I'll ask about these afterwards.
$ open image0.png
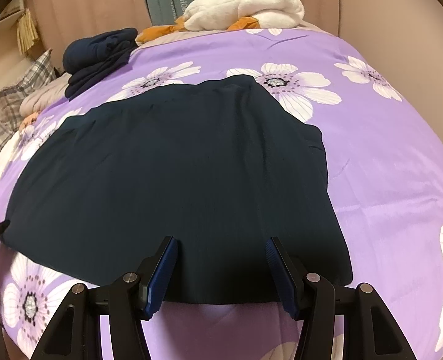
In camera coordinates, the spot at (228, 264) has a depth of 0.115 metres.
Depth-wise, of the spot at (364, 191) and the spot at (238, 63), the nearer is the spot at (364, 191).
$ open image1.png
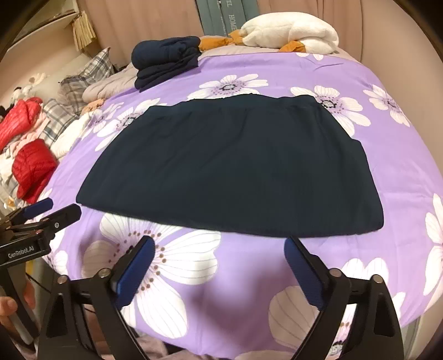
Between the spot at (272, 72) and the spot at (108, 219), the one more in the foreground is the spot at (108, 219).
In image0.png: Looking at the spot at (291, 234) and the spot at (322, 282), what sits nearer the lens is the spot at (322, 282).
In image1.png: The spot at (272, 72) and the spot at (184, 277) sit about 0.659 metres from each other.
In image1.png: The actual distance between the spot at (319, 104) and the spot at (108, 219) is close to 0.477 metres.
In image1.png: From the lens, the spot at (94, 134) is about 0.502 metres away.
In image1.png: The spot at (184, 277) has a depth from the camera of 0.183 metres.
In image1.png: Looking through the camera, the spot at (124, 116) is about 0.500 metres away.
